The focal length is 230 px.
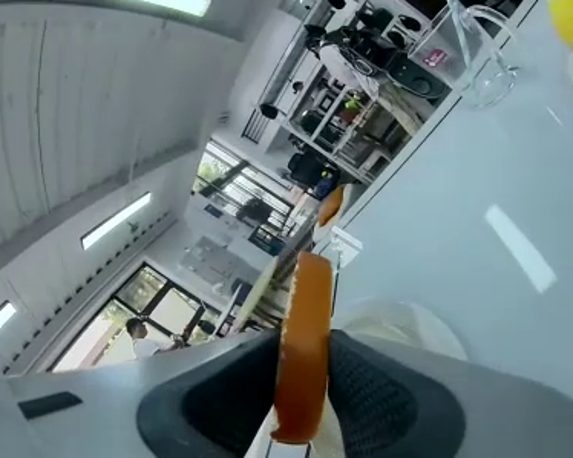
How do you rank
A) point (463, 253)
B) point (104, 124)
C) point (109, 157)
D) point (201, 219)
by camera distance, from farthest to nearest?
1. point (201, 219)
2. point (109, 157)
3. point (104, 124)
4. point (463, 253)

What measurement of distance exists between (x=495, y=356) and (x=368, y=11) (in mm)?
3491

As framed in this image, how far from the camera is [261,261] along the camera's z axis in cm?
520.2

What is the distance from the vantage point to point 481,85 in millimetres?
169

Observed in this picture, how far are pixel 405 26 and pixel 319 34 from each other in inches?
39.05

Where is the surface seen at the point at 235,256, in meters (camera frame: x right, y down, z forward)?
(-1.098, 0.593, 4.894)

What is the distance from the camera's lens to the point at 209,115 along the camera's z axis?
365.2 centimetres

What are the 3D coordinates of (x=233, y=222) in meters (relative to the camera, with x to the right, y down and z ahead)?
(-1.260, -0.141, 5.448)

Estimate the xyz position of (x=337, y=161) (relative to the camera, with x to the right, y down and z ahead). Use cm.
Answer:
(70.3, -92.9, 304.2)

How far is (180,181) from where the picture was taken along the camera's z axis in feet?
14.351

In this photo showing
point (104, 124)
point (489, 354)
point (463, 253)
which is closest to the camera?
point (489, 354)

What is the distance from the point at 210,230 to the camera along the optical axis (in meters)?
5.010

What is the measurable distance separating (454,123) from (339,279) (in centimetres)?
27.1

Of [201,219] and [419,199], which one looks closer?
[419,199]

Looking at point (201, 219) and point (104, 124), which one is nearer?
point (104, 124)

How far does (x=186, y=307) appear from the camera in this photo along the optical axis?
430.8 centimetres

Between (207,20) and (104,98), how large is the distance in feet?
5.159

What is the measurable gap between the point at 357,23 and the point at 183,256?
4.744 meters

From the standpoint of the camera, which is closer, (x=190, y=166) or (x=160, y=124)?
(x=160, y=124)

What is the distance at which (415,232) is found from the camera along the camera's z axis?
21.5 centimetres

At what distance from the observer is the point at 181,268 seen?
13.706 ft

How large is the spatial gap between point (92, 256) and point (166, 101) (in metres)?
2.596

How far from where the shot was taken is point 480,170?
0.159 meters
